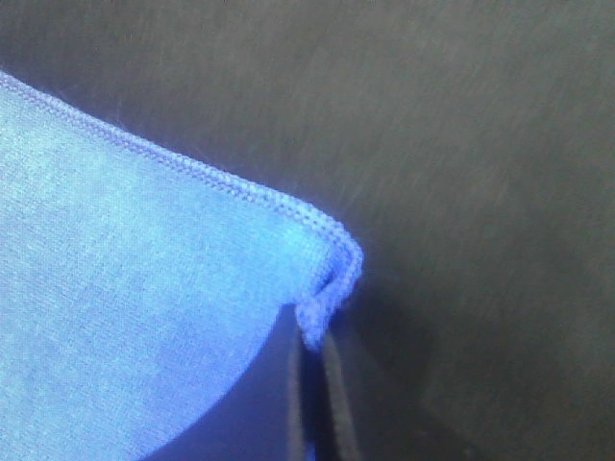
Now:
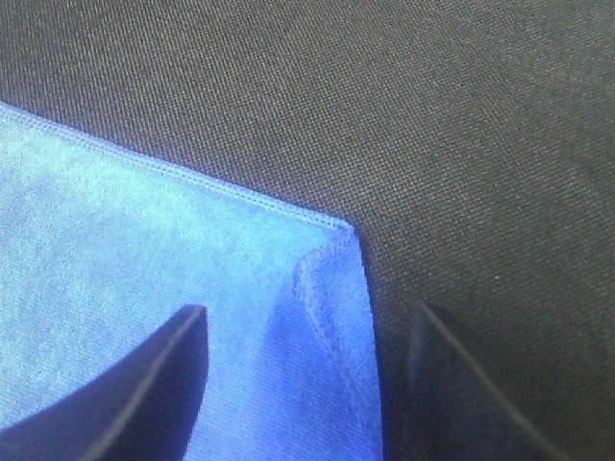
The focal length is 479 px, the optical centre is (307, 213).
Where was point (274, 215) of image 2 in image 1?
[288, 207]
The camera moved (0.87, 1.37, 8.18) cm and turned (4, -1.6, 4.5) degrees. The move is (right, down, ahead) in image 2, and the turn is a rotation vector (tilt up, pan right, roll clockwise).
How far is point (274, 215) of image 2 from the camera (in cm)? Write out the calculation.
In image 1: (288, 207)
Lens distortion: small
With the camera's turn undone = (288, 207) rotated by (-4, 1.6, -4.5) degrees = (302, 241)
Shift in x = 302 - 274 = 28 px
Pixels from centre = 302 - 307 = -5 px
Depth = (focal length * move right - pixels from centre * move ahead) / shift = (479 * 0.87 - (-5) * 8.18) / 28 = (416.73 - (-40.9)) / 28 = 457.63 / 28 = 16.3 cm
